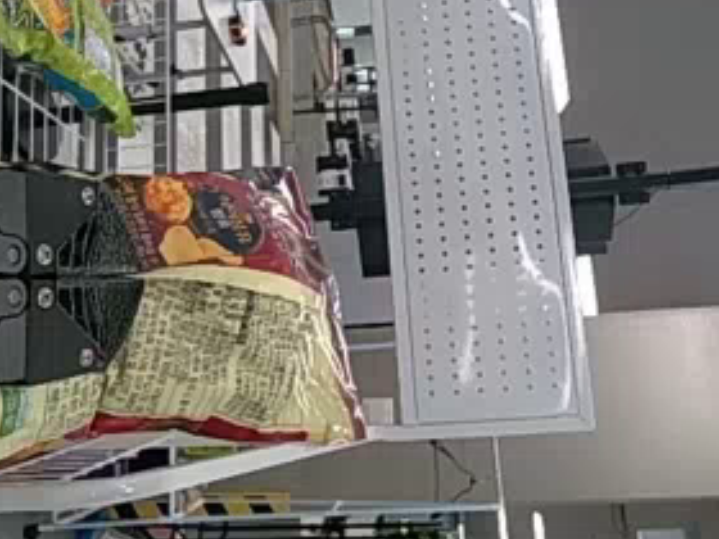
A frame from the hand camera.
Looking at this photo, what's the depth of the point at (216, 506) (m)?
Answer:
2.12
I want to know how far the point at (216, 506) is from the point at (627, 363). Give it in m.
Answer:
1.66
From this vantage point, how far off is the point at (694, 268) (m)?
Answer:
2.72
Tell me the distance from the viewpoint to the point at (234, 494). Give it in m.
Answer:
2.16
the point at (627, 3) further from lens than the point at (704, 327)
True or false?
Answer:
True.
What depth does the camera see the point at (627, 363) at (m)?
Answer:
2.14
